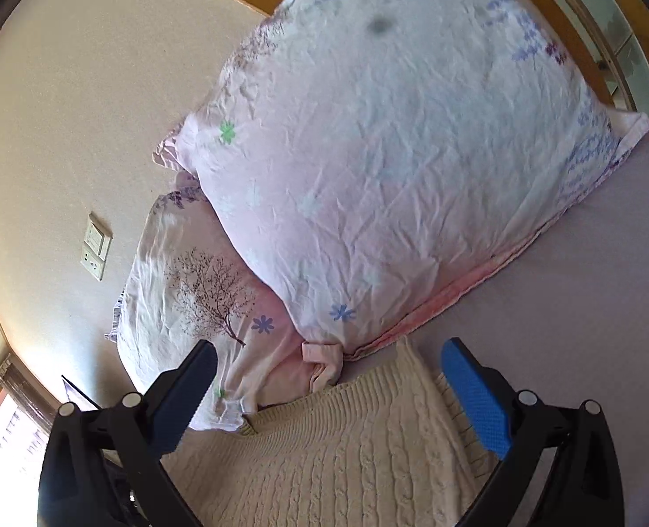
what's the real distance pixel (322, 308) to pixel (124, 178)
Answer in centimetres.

about 44.8 cm

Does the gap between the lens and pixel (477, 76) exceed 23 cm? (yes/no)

no

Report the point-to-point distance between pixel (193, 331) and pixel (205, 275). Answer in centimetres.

about 8.2 cm

